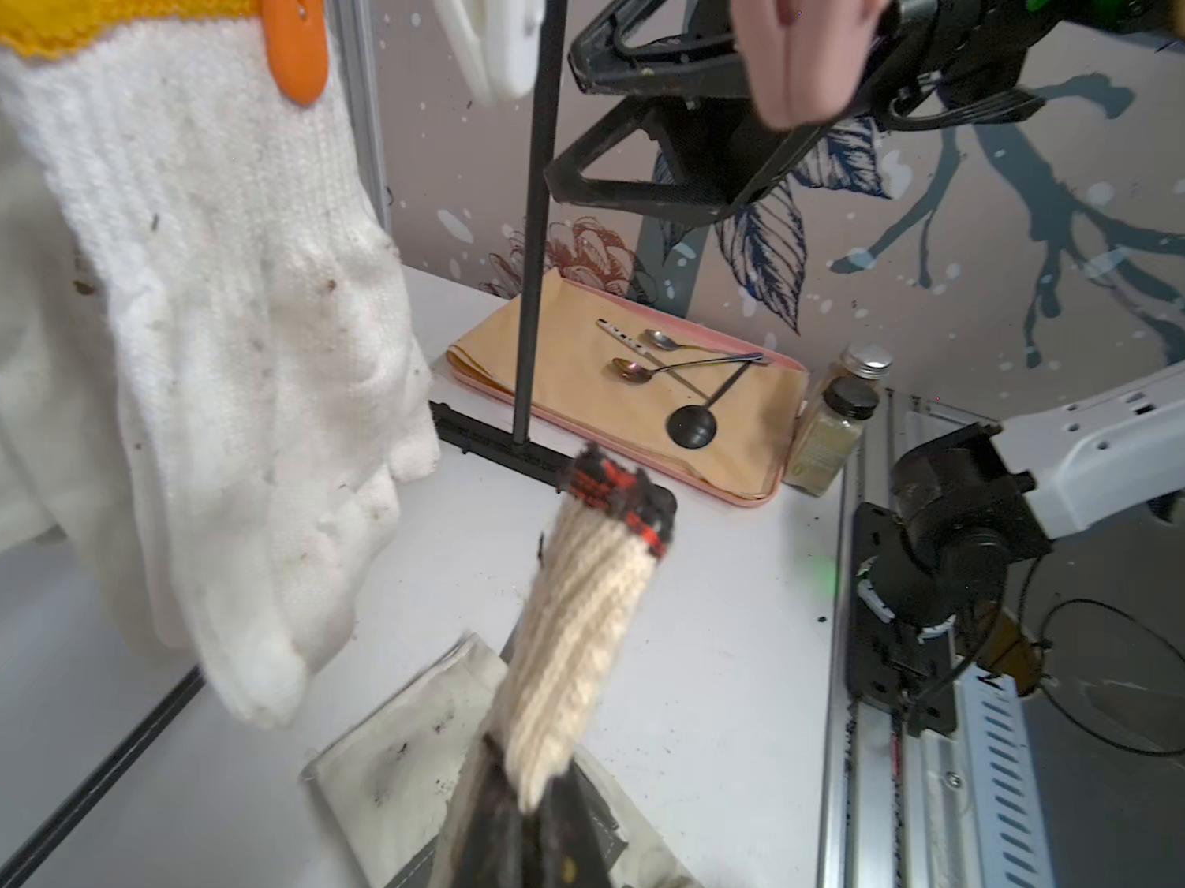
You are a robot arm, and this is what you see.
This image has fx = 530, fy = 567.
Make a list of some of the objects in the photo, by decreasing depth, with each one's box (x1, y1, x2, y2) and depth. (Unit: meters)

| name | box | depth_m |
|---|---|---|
| pink tray | [449, 283, 809, 508] | 0.710 |
| black ladle | [666, 362, 752, 450] | 0.568 |
| glass spice jar | [813, 341, 892, 401] | 0.496 |
| glass spice jar | [783, 373, 879, 495] | 0.482 |

